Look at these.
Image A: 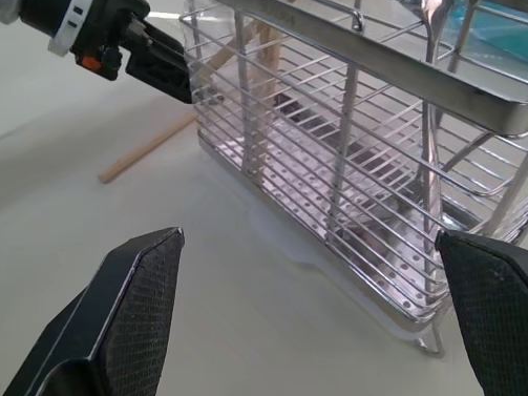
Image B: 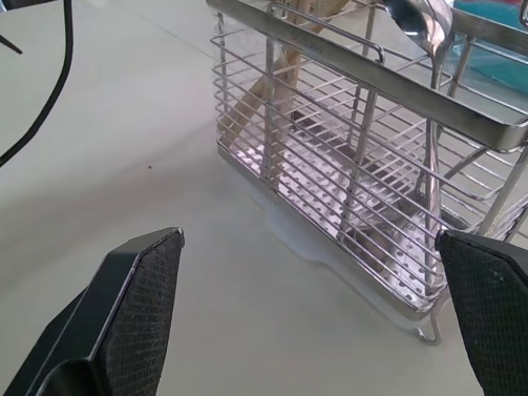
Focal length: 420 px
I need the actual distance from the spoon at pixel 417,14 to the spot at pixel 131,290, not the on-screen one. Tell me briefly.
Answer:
Roughly 200mm in a straight line.
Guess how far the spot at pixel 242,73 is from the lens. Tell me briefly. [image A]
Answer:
About 226mm.
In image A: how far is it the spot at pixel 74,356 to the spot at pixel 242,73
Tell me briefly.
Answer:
Roughly 194mm.
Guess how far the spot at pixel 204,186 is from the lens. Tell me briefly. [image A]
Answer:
304mm.
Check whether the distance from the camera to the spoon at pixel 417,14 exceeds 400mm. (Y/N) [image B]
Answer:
N
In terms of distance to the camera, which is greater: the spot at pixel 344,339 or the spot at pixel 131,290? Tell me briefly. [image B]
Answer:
The spot at pixel 344,339 sits farther back.
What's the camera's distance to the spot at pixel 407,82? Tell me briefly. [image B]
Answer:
The depth is 168mm.
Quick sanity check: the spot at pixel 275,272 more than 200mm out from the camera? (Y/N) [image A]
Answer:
Y
